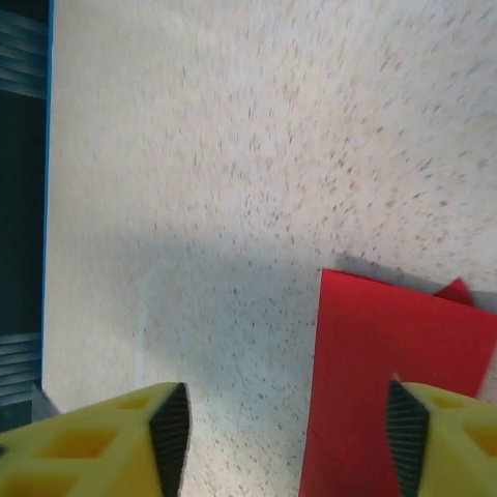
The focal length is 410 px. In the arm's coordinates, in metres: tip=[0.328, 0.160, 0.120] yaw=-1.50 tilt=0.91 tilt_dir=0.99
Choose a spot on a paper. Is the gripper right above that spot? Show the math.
Paper: pixel (396, 362)
Where the gripper would land: (474, 341)
Gap right in the picture ≈ -0.037 m
Gap up in the picture ≈ -0.014 m
Picture right, in the arm's axes = (cos(yaw), sin(yaw)) = (cos(-1.50), sin(-1.50)) = (0.071, -0.997)
Picture up, in the arm's axes = (-sin(yaw), cos(yaw)) = (0.997, 0.071)
Move = gap right × picture right + gap up × picture up = -0.037 × (0.071, -0.997) + (-0.014) × (0.997, 0.071) = (-0.017, 0.036) m
New position = tip + move = (0.328, 0.160) + (-0.017, 0.036) = (0.311, 0.196) m
Distance to move = √((-0.017)² + 0.036²) = 0.040 m
Lined up (within 0.02 m)? 0.040 ≥ 0.02, so no
